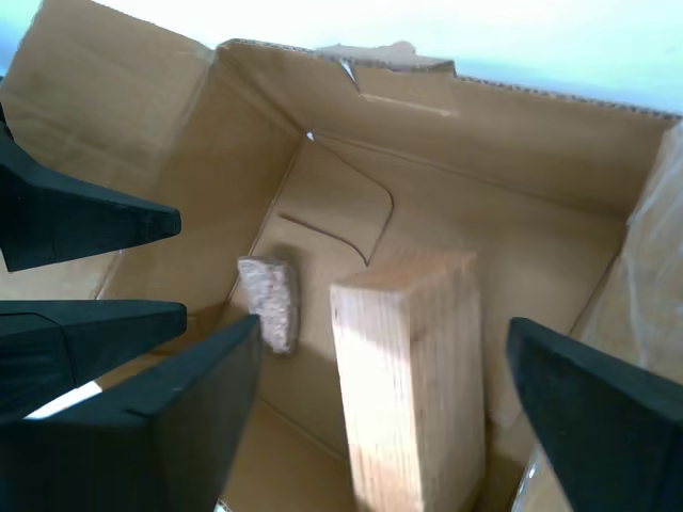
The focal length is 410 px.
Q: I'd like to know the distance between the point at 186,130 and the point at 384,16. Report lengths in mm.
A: 195 millimeters
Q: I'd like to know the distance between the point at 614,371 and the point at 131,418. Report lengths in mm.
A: 78 millimeters
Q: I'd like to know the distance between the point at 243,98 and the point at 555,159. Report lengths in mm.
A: 188 millimeters
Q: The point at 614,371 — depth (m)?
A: 0.072 meters
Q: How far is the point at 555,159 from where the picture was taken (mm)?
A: 182 millimeters
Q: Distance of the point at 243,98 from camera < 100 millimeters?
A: no
